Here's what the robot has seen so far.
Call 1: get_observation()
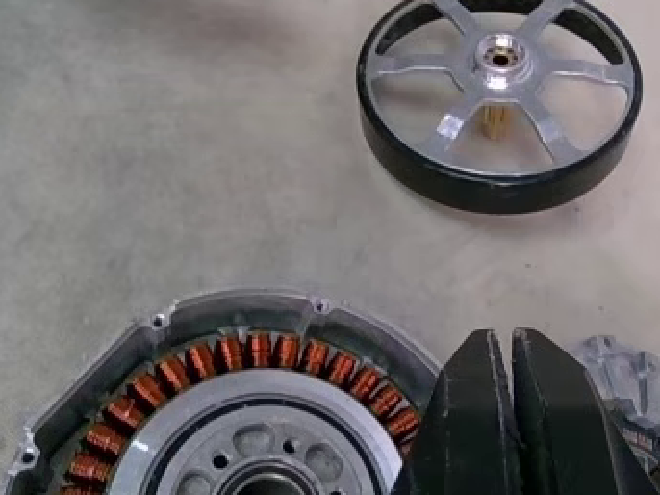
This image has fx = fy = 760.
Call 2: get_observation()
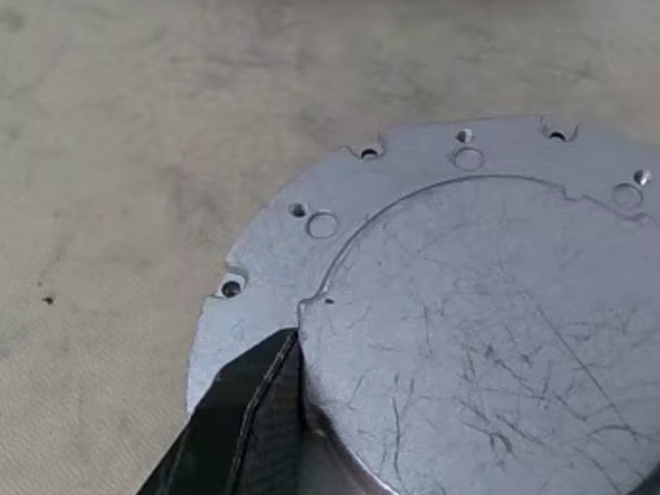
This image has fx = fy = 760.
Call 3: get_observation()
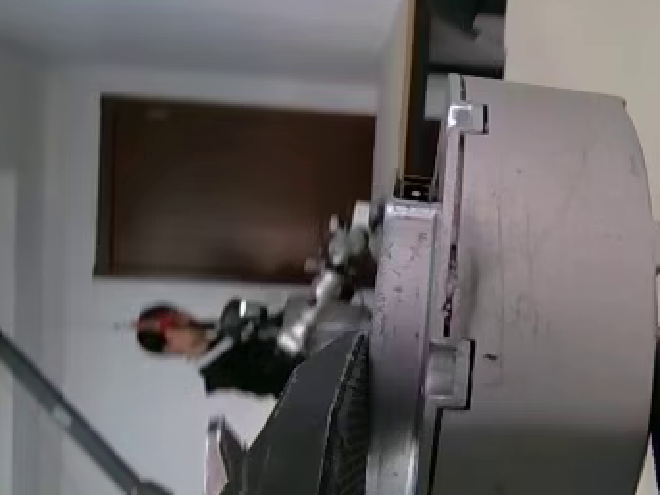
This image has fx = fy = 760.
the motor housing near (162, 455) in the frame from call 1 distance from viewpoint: 5.6 inches.
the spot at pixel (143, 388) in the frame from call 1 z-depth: 5.8 inches.
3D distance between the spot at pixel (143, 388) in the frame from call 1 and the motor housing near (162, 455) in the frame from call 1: 0.5 inches.
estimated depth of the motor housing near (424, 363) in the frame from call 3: 3.5 inches.
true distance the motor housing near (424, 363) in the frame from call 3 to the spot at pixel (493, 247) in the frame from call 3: 0.6 inches.
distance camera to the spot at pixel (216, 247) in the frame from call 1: 7.4 inches.
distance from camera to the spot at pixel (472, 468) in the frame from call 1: 2.7 inches.
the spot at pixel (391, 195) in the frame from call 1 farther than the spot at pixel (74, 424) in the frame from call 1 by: 2.2 inches.
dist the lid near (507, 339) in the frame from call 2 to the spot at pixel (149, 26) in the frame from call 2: 5.8 inches.
